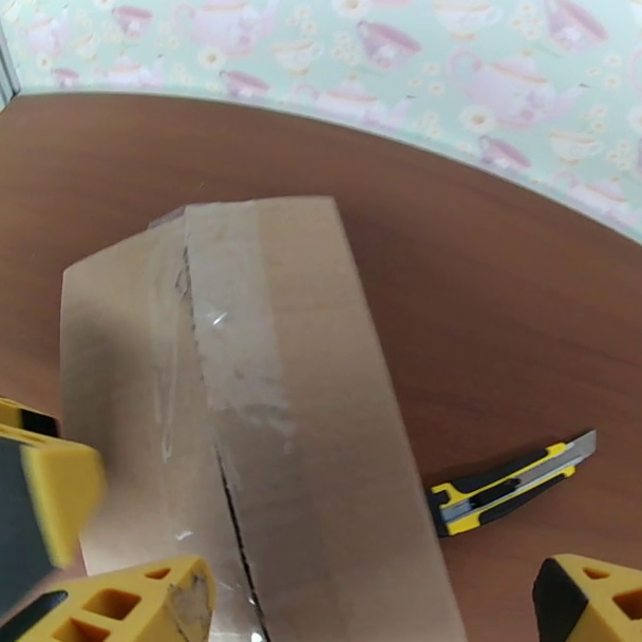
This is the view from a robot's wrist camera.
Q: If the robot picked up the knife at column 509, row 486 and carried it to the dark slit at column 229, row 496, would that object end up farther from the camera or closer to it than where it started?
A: Closer
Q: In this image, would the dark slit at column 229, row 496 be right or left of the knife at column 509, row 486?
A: Left
